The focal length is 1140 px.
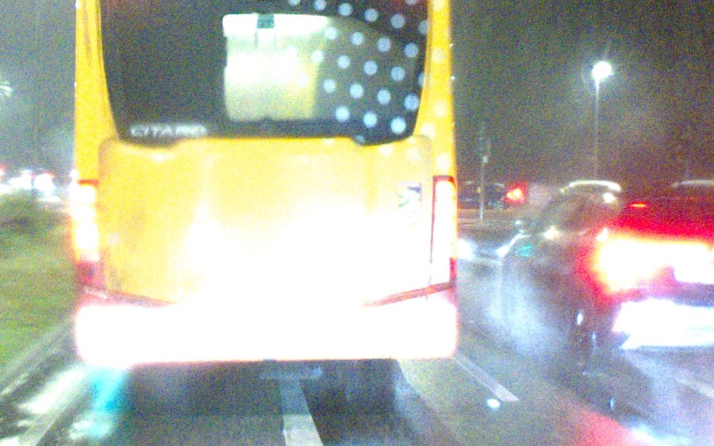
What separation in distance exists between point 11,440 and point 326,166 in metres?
2.50

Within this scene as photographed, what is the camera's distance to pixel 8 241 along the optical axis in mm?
19505

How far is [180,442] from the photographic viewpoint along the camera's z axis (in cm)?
670

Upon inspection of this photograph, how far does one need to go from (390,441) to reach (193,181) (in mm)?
1938

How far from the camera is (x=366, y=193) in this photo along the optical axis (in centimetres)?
716

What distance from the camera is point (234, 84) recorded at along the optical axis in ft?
23.2

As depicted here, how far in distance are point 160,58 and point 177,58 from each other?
4.1 inches

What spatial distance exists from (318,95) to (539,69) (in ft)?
14.7

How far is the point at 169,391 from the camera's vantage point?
7.94 meters

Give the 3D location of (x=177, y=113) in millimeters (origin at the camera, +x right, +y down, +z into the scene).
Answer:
(-1112, -649, 7031)

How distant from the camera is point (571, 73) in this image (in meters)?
11.2

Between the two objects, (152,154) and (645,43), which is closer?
(152,154)

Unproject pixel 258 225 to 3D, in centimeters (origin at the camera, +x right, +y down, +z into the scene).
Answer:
(-61, 2, 710)

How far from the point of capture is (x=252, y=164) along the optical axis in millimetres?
7066

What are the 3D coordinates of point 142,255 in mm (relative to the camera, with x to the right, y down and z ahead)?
(-1326, 194, 7045)

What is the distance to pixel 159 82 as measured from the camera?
278 inches

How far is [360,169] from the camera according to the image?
7.16m

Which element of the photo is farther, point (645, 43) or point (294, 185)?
point (645, 43)

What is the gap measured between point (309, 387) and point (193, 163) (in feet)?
6.15

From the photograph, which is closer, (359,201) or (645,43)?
(359,201)

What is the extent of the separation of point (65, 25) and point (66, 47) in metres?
0.15
